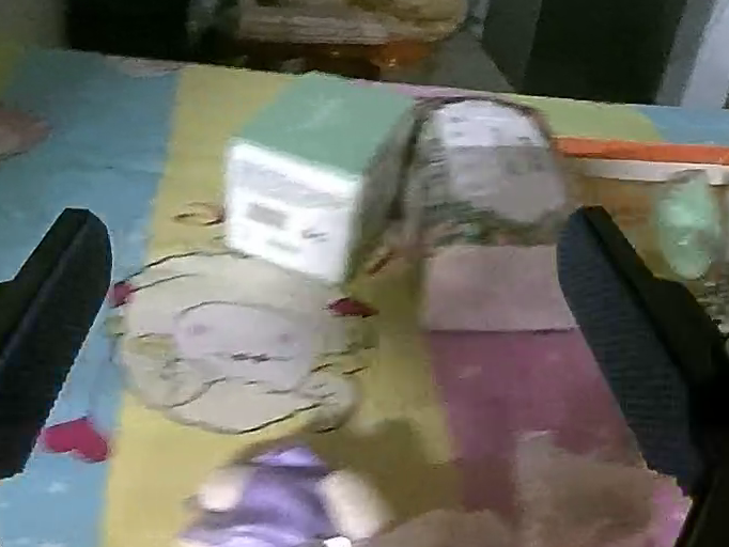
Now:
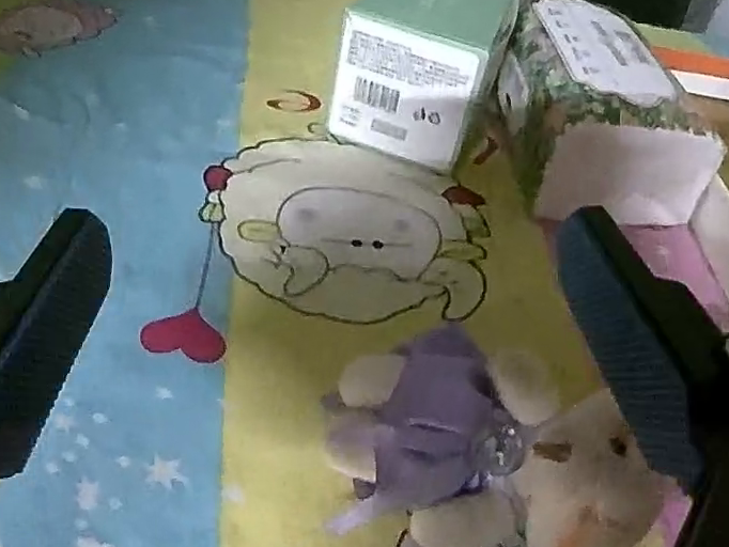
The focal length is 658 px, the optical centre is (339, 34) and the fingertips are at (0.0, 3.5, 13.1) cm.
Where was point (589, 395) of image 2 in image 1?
[414, 516]
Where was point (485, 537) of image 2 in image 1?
out of view
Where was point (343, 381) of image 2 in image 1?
[205, 486]
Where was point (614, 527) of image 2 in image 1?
out of view
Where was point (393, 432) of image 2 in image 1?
[233, 537]
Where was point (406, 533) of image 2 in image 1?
out of view
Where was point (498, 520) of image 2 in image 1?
out of view
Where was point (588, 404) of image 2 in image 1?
[410, 526]
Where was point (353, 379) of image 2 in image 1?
[212, 486]
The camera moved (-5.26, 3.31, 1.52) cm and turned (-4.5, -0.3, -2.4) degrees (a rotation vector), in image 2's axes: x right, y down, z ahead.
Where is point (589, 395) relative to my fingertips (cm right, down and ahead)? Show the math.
In image 1: (414, 516)
Lens distortion: too large to triangulate
Depth by eye: about 19.0 cm
Right of the camera: about 8.6 cm
Down from the camera: about 12.4 cm
Offset = (right, down, depth) - fingertips = (8.6, 12.4, 19.0) - (0.0, 3.5, 13.1) = (8.6, 8.9, 5.9) cm
Between the fingers? no
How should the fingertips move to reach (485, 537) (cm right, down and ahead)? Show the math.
In image 1: out of view, so can't triangulate
Depth by eye: about 13.4 cm
Right of the camera: about 3.9 cm
Down from the camera: about 13.5 cm
Offset = (right, down, depth) - fingertips = (3.9, 13.5, 13.4) - (0.0, 3.5, 13.1) = (3.9, 10.0, 0.3) cm
Between the fingers? no
